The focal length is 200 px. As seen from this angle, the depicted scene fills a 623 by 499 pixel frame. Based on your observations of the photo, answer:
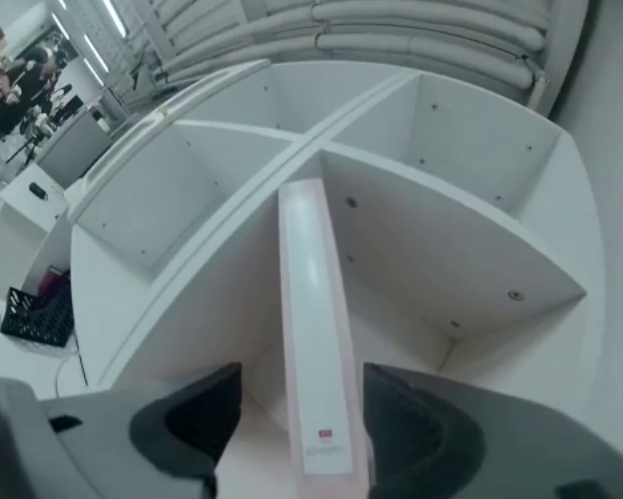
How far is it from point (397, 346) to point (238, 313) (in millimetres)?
251

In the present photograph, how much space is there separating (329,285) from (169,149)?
1.660 feet

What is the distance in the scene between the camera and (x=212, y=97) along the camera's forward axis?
407 millimetres

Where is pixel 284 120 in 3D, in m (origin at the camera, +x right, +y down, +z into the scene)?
(-0.084, -0.419, 0.595)

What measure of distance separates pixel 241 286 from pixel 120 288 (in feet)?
1.039

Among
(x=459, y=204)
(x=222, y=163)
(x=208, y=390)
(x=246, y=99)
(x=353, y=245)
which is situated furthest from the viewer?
(x=246, y=99)

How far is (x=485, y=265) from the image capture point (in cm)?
14.5

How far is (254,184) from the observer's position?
17.6cm

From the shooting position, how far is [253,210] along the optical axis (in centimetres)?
15.8

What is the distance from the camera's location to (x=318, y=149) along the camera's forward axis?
0.602 feet

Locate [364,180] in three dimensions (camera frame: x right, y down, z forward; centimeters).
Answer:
(4.8, -6.4, 17.9)

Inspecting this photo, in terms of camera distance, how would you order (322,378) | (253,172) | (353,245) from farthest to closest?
(253,172) → (353,245) → (322,378)

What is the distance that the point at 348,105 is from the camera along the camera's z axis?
0.227 m

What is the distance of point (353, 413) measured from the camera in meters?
0.093

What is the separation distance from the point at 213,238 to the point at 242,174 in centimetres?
24.2

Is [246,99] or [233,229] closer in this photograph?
[233,229]

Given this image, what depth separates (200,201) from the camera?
515 millimetres

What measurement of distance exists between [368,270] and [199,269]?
0.244m

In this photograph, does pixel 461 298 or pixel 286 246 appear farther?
pixel 461 298

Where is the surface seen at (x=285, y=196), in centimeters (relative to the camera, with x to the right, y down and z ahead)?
(-2.1, -4.3, 15.9)

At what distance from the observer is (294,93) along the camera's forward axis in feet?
1.609

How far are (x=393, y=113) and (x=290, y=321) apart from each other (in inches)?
12.71

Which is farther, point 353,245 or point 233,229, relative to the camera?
point 353,245
